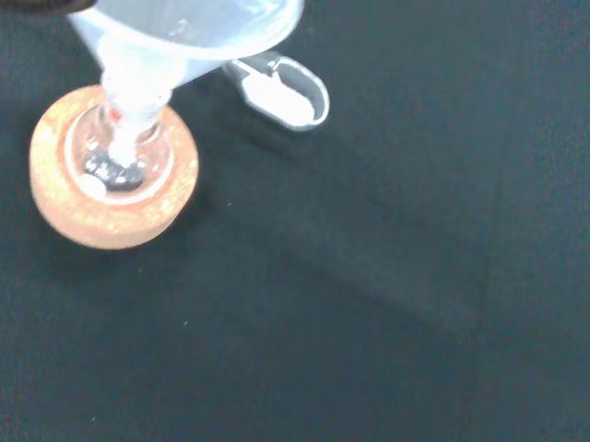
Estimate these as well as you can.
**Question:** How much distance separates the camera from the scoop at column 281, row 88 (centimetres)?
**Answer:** Around 35.8 centimetres.

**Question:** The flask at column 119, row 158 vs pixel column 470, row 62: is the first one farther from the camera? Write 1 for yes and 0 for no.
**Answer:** 0

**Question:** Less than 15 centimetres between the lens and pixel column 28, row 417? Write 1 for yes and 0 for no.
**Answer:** 0

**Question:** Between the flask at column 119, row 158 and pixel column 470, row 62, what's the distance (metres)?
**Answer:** That's roughly 0.305 metres.

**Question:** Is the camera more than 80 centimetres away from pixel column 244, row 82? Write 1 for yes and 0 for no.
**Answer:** 0

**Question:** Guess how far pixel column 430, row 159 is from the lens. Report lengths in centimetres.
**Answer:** The camera is 40.0 centimetres from pixel column 430, row 159.

